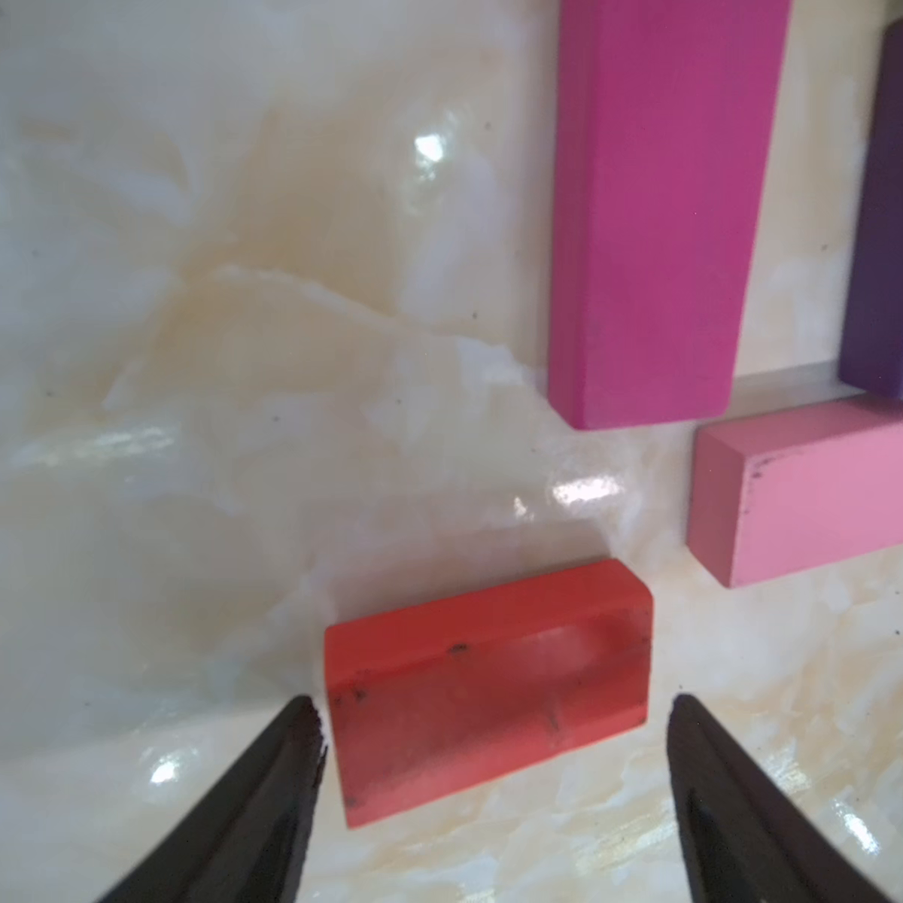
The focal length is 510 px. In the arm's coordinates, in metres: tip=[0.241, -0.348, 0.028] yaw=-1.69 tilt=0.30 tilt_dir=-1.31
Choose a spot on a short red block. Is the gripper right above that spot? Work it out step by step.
Short red block: at (484, 689)
Where the gripper would land: (497, 726)
Gap right in the image ≈ -0.002 m
Gap up in the image ≈ 0.010 m
Image right, in the arm's axes = (cos(yaw), sin(yaw)) = (cos(-1.69), sin(-1.69)) = (-0.119, -0.993)
Image up, in the arm's axes = (-sin(yaw), cos(yaw)) = (0.993, -0.119)
Move = gap right × image right + gap up × image up = -0.002 × (-0.119, -0.993) + 0.010 × (0.993, -0.119) = (0.010, 0.001) m
New position = tip + move = (0.241, -0.348) + (0.010, 0.001) = (0.251, -0.347) m
Length of the move = √(0.010² + 0.001²) = 0.010 m
Lined up (within 0.02 m)? 0.010 < 0.02, so yes
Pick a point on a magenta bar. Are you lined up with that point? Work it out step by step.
Magenta bar: at (657, 211)
Where the gripper would land: (497, 726)
Gap right in the image ≈ 0.023 m
Gap up in the image ≈ 0.083 m
Image right, in the arm's axes = (cos(yaw), sin(yaw)) = (cos(-1.69), sin(-1.69)) = (-0.119, -0.993)
Image up, in the arm's axes = (-sin(yaw), cos(yaw)) = (0.993, -0.119)
Move = gap right × image right + gap up × image up = 0.023 × (-0.119, -0.993) + 0.083 × (0.993, -0.119) = (0.080, -0.033) m
New position = tip + move = (0.241, -0.348) + (0.080, -0.033) = (0.321, -0.381) m
Length of the move = √(0.080² + (-0.033)²) = 0.087 m
Lined up (within 0.02 m)? 0.087 ≥ 0.02, so no
